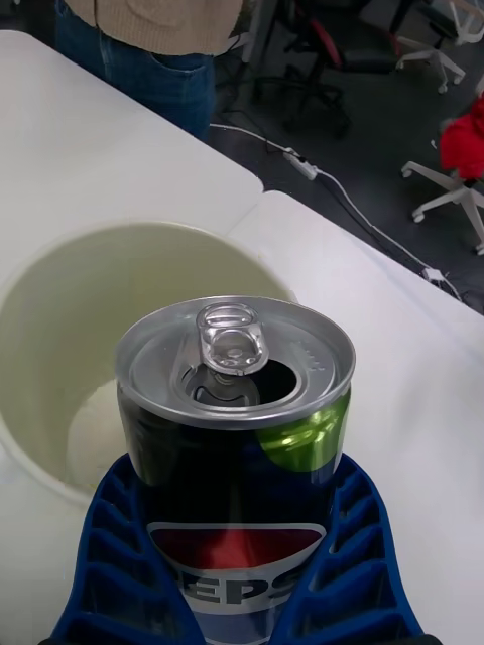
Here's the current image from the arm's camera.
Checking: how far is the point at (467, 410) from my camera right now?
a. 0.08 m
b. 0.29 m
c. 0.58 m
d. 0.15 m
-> c
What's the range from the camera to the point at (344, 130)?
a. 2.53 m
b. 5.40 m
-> a
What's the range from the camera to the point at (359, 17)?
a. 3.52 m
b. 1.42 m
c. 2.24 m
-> c
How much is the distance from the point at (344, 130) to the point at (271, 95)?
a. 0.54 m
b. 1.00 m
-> a
